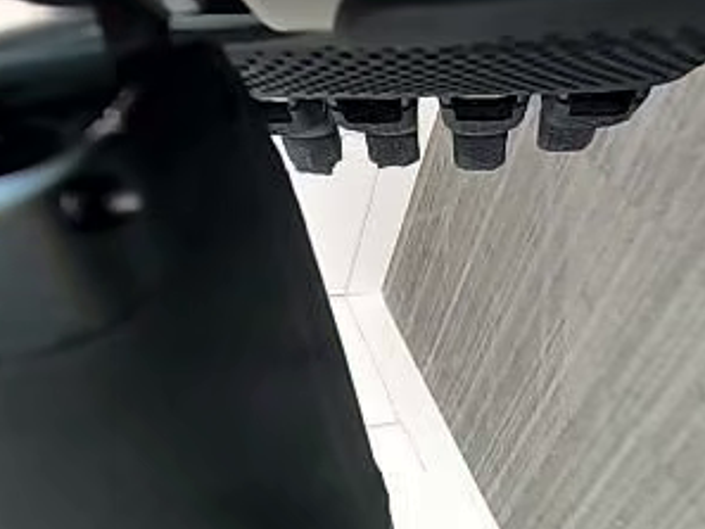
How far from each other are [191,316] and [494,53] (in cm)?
4.8

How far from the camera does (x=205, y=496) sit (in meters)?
0.059

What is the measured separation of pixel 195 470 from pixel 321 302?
0.80 inches

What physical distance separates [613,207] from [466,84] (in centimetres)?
96.3

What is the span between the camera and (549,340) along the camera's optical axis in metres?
1.127

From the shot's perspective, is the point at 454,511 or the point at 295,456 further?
the point at 454,511

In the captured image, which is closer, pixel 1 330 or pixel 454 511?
pixel 1 330

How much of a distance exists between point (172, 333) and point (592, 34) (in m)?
0.051

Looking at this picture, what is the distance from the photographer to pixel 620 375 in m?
0.977

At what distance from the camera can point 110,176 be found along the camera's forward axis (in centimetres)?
5.3

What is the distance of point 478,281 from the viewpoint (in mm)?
1331

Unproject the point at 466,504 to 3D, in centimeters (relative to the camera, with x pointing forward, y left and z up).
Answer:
(129.3, -20.8, -44.3)

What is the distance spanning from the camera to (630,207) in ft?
3.141

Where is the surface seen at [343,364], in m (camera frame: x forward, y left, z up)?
(0.074, 0.001, -0.010)

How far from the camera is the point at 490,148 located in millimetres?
144

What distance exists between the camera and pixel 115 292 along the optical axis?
2.08 inches

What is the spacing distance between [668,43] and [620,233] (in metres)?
0.961

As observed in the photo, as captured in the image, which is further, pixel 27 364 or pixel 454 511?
pixel 454 511

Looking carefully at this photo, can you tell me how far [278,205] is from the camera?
2.65 inches

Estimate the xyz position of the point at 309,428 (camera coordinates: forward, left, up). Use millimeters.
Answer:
(66, 4, -15)
